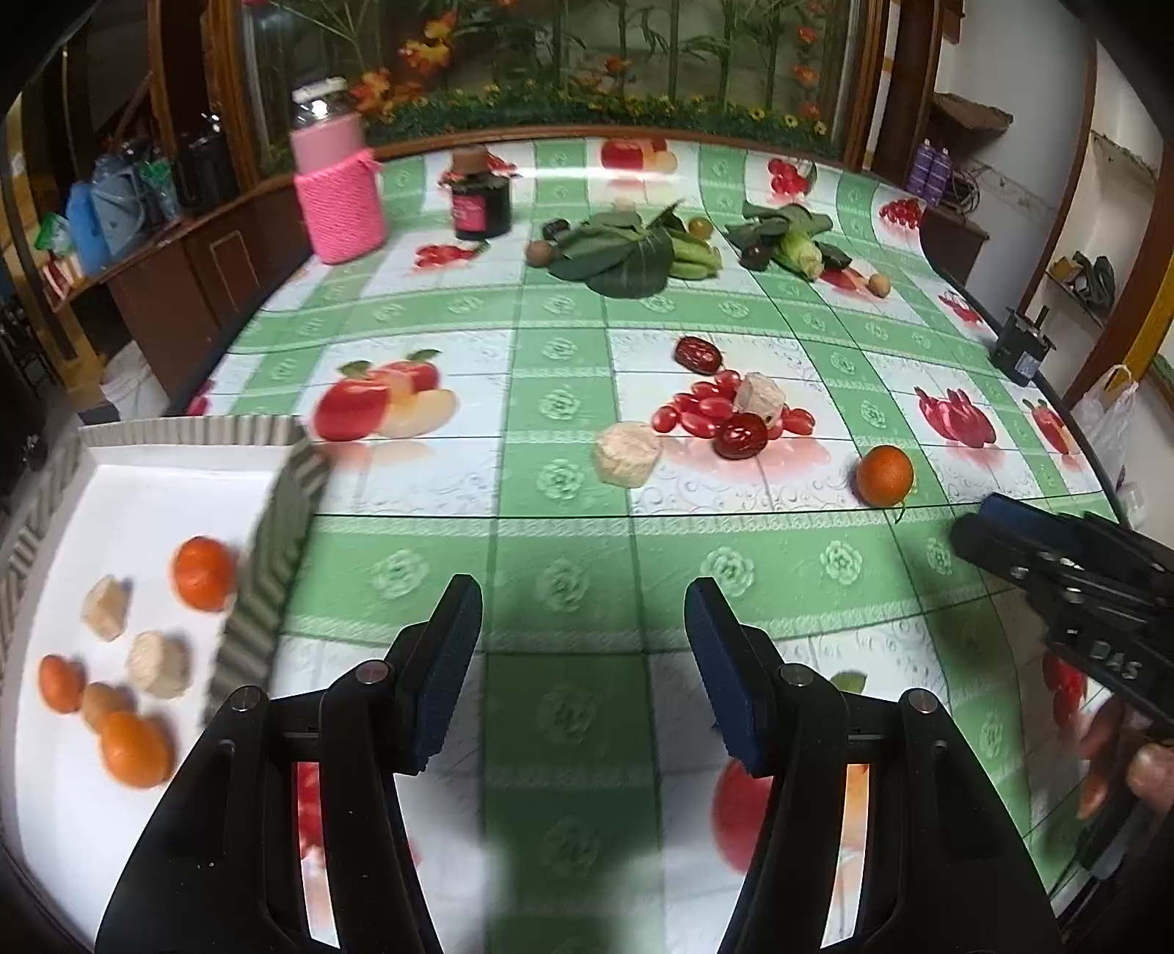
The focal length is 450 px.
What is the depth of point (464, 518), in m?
0.191
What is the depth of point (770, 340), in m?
0.281
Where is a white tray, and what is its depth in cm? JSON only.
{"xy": [242, 492], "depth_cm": 18.4}
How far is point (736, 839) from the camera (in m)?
0.111
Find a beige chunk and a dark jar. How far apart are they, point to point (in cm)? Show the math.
Beige chunk: at (625, 448), depth ≈ 19.6 cm
Dark jar: at (483, 213), depth ≈ 35.1 cm
Difference across the image ≈ 25.0 cm
Depth difference = 35.1 − 19.6 = 15.5 cm
Total distance = √(difference across the image² + depth difference²) = √(25.0² + 15.5²) = 29.4 cm
